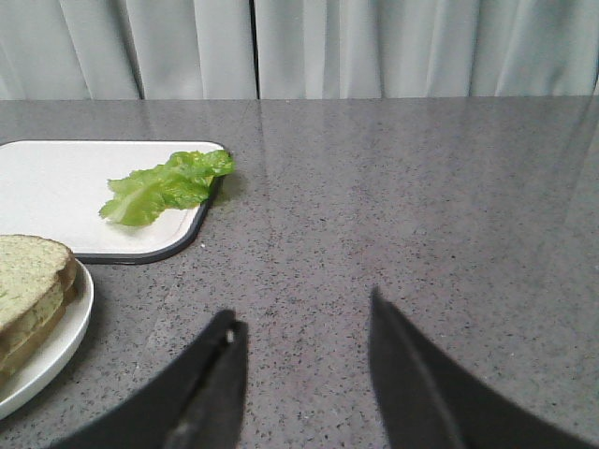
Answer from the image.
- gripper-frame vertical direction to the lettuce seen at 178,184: down
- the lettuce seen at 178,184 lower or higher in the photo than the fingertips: higher
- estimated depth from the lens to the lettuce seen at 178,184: 0.480 meters
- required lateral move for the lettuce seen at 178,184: left
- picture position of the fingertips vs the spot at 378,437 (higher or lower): higher
